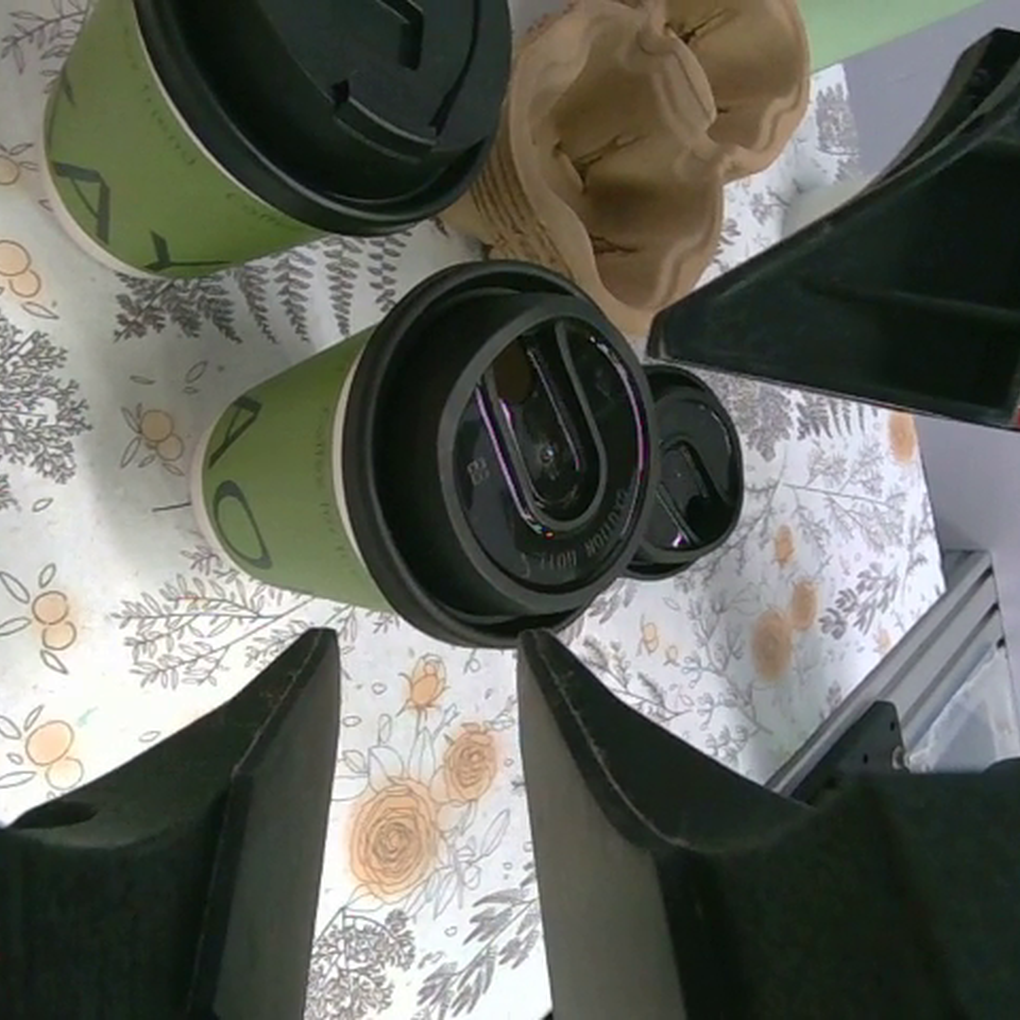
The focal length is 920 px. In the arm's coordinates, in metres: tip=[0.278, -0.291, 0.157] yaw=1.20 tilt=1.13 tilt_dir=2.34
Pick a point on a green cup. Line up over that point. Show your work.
Green cup: at (262, 122)
Where the gripper would land: (95, 620)
Offset right in the image ≈ -0.014 m, after correcting for the viewing angle (in raw pixels, the point is right of the landing spot)
Offset up in the image ≈ 0.097 m
Image right, in the arm's axes = (cos(yaw), sin(yaw)) = (cos(1.20), sin(1.20)) = (0.362, 0.932)
Image up, in the arm's axes = (-sin(yaw), cos(yaw)) = (-0.932, 0.362)
Move = offset right * image right + offset up * image up = -0.014 * (0.362, 0.932) + 0.097 * (-0.932, 0.362) = (-0.095, 0.022) m
New position = tip + move = (0.278, -0.291) + (-0.095, 0.022) = (0.183, -0.269) m
Distance to move = sqrt((-0.095)^2 + 0.022^2) = 0.098 m
Lined up before the move (within 0.02 m)? 0.098 >= 0.02, so no
